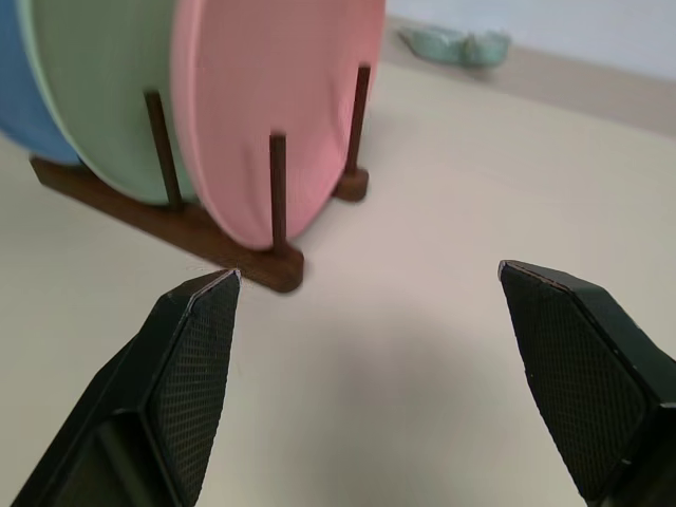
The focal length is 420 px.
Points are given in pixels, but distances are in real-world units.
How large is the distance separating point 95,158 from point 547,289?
0.720 feet

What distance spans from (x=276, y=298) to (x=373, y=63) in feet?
0.591

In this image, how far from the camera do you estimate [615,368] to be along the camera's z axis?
0.062 m

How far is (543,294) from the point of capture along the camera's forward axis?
8.2 centimetres

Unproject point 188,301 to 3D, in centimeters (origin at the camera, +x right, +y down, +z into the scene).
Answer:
(-2.5, 0.8, 7.2)

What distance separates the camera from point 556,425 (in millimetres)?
77

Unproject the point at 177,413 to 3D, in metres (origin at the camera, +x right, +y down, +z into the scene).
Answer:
(-0.024, 0.025, 0.065)

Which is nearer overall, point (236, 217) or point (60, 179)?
point (236, 217)

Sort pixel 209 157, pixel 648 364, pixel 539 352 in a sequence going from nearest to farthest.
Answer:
pixel 648 364, pixel 539 352, pixel 209 157

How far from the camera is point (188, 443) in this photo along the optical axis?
68 millimetres

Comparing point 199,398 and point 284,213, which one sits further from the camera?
point 284,213

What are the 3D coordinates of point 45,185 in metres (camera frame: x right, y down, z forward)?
(-0.204, -0.048, 0.293)

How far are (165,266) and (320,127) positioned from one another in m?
0.134

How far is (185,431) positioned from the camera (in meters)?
0.067

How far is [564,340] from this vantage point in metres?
0.075

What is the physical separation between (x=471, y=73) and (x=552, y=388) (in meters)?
0.539

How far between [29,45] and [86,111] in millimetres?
34

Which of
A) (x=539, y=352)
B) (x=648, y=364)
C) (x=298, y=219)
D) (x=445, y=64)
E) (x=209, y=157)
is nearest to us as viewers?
(x=648, y=364)

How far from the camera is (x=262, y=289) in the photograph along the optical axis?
251mm

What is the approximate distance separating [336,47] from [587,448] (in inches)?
10.02

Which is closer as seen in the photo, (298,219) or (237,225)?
(237,225)

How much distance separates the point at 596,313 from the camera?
2.71 inches

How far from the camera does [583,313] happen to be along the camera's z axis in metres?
0.071
